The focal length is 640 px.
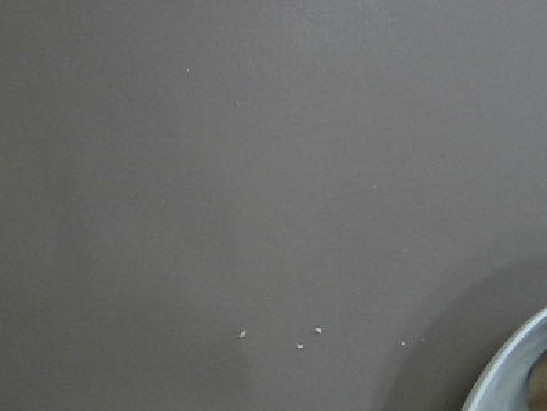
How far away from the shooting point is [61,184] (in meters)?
0.225

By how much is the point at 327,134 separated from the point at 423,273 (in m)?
0.068

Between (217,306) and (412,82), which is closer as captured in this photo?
(217,306)

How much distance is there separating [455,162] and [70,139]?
152 mm

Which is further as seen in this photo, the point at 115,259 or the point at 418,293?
the point at 418,293

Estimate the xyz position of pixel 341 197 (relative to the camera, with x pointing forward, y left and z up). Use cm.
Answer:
(25.1, -2.7, 0.3)

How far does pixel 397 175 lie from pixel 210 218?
0.079 m

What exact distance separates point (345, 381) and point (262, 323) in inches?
1.52

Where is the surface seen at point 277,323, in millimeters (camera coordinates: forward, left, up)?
(237, -2, -43)

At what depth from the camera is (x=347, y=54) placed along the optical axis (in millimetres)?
261

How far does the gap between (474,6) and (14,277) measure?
0.714 feet

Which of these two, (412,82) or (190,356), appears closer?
(190,356)

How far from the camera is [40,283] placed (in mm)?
219

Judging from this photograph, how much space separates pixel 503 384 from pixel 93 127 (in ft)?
0.598

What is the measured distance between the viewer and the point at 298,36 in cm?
25.6

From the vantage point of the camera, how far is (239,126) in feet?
0.802

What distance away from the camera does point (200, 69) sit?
0.244 metres

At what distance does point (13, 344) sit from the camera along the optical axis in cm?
21.4

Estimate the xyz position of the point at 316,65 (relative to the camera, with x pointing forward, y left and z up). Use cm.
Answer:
(25.7, -1.7, 5.6)

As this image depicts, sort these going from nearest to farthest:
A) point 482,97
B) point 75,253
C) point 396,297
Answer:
1. point 75,253
2. point 396,297
3. point 482,97

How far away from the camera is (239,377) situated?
0.231 m

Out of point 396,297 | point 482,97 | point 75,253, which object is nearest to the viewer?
point 75,253

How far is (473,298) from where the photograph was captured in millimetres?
259
